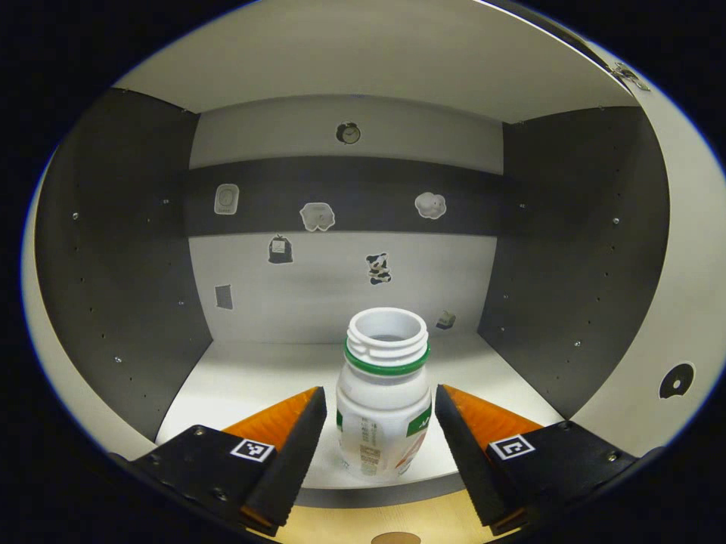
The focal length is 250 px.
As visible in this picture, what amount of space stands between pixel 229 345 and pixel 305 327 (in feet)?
0.495

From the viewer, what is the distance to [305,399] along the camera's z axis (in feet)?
0.409

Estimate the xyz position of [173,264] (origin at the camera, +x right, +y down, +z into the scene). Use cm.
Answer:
(-26.8, -1.4, 26.4)

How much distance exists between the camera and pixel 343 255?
34.2 cm

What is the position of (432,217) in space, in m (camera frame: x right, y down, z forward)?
(0.101, -0.091, 0.338)

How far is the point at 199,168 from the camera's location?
27.3 centimetres

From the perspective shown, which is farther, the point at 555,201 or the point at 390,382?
the point at 555,201

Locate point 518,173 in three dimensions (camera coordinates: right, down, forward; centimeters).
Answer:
(23.6, -17.6, 28.7)

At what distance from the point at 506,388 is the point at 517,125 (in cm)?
46.2

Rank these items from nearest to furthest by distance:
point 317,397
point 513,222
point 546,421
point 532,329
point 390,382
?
point 390,382
point 317,397
point 546,421
point 532,329
point 513,222

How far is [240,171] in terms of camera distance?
0.941ft

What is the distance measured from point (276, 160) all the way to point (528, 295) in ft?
1.361

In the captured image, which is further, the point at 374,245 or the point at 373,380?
the point at 374,245

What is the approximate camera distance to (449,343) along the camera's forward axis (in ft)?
1.286

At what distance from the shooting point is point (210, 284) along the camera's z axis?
329 millimetres

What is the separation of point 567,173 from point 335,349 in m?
0.448

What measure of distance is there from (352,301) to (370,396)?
26.6cm

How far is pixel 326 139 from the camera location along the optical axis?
0.946 feet

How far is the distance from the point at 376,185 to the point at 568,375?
0.381 meters

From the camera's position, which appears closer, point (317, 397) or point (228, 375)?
point (317, 397)

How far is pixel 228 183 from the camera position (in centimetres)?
28.9

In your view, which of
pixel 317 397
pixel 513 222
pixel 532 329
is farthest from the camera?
pixel 513 222

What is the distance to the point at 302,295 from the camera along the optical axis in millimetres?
353
